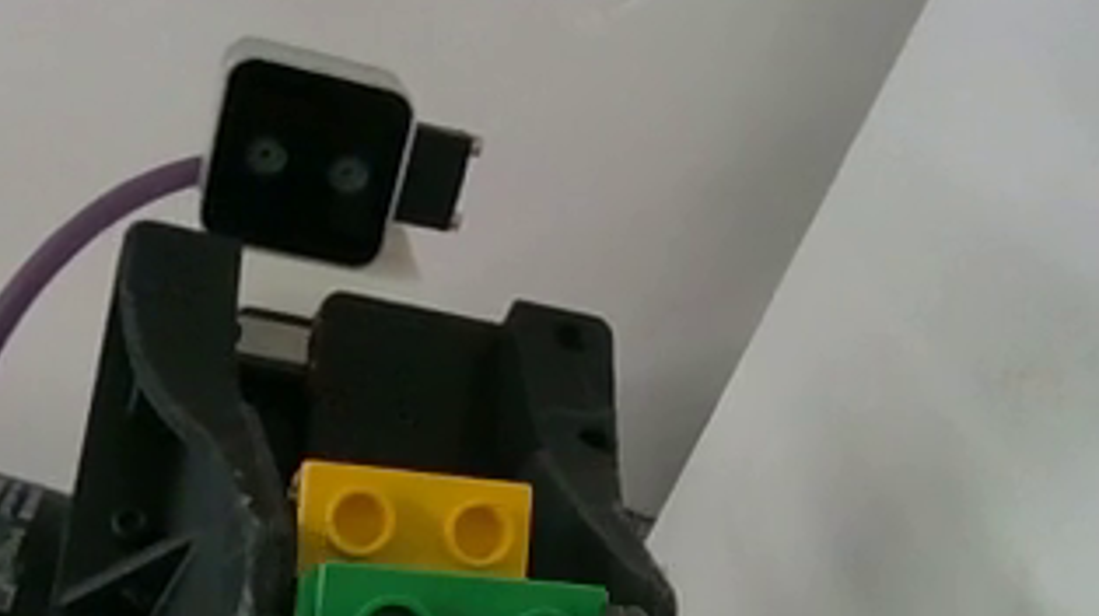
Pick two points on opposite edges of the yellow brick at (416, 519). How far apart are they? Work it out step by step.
Actual size ≈ 3.0 cm
Edge pixels: (298, 517), (525, 521)
Size in the image = √((525 - 298)² + (521 - 517)²) = 227 px
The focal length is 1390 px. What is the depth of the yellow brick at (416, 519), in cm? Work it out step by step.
Distance = focal length · actual size / size in the image = 1390 · 3.0 / 227 = 18.4 cm
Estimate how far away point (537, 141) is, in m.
0.667
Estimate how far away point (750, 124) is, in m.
0.672
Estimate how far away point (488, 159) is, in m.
0.668
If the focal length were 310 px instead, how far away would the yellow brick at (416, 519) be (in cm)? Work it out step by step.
Distance = focal length · actual size / size in the image = 310 · 3.0 / 227 = 4.1 cm
